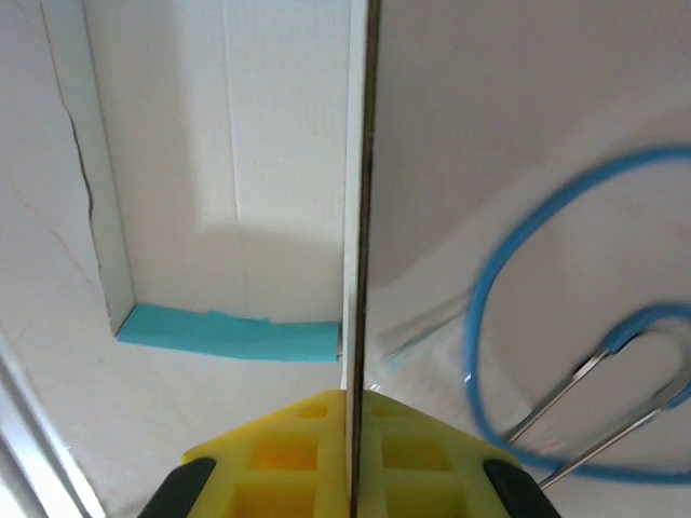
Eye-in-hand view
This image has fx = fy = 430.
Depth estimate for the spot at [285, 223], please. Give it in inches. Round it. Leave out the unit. 10
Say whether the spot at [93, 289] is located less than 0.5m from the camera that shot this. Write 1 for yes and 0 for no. 1
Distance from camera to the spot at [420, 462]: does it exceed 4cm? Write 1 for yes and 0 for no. 1
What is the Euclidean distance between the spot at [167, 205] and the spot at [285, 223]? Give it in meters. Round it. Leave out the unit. 0.07
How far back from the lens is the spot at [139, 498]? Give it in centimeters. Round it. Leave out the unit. 31
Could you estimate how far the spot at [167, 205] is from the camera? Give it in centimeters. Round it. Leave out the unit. 25
